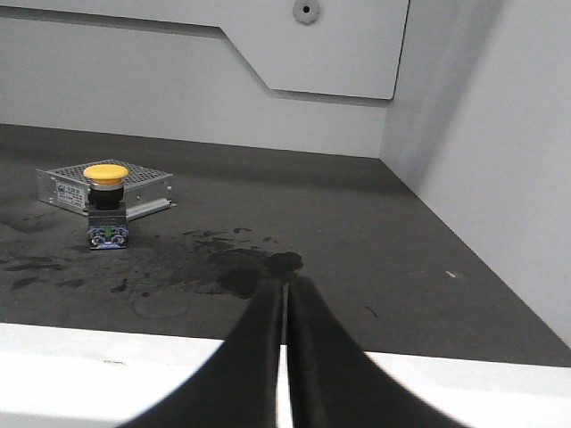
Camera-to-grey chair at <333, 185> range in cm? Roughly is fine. I can't spot any grey chair.
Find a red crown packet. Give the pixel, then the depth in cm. I'd need a view that shows the red crown packet, and this one doesn't.
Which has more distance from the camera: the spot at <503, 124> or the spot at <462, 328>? The spot at <503, 124>
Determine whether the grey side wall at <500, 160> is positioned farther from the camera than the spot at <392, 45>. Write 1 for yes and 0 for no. 0
